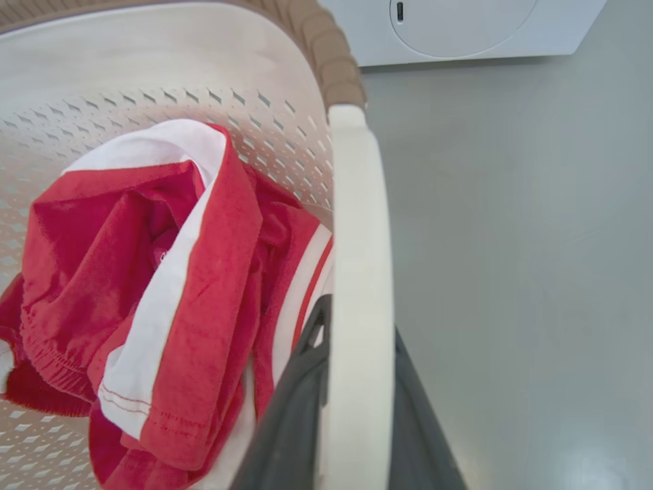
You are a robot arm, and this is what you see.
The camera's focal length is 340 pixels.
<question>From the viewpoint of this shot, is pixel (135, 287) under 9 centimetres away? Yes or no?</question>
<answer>No</answer>
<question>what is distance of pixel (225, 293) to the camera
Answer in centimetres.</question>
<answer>14.4 centimetres</answer>
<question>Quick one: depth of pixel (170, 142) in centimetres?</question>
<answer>16.9 centimetres</answer>
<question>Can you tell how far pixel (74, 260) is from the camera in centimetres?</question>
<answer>17.5 centimetres</answer>
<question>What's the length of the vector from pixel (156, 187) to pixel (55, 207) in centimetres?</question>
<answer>5.3 centimetres</answer>
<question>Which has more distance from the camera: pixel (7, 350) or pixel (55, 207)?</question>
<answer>Pixel (7, 350)</answer>
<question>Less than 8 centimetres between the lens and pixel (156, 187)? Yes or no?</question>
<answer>No</answer>
